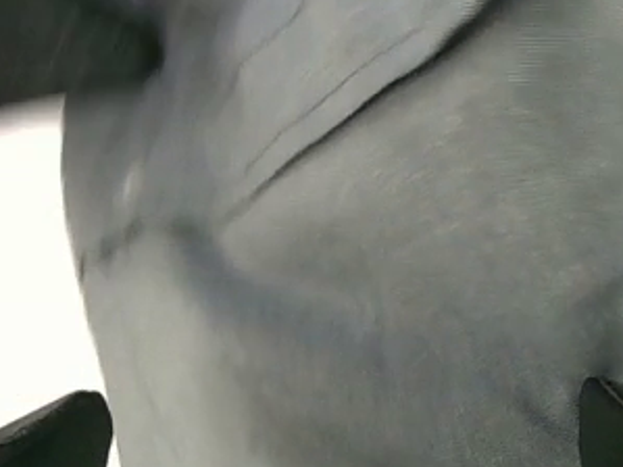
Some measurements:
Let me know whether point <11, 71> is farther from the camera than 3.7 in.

yes

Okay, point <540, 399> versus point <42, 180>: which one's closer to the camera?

point <540, 399>

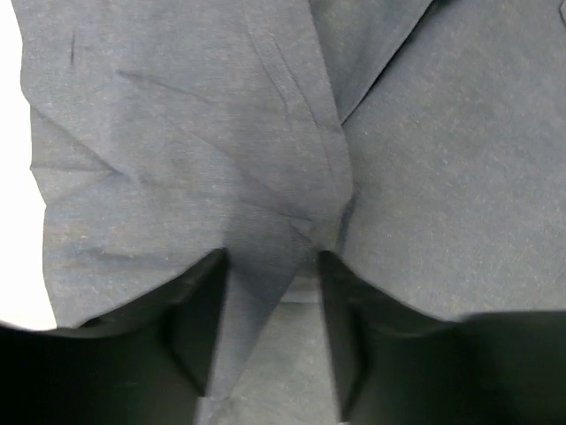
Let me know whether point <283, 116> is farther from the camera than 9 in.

no

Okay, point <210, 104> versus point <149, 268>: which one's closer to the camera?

point <210, 104>

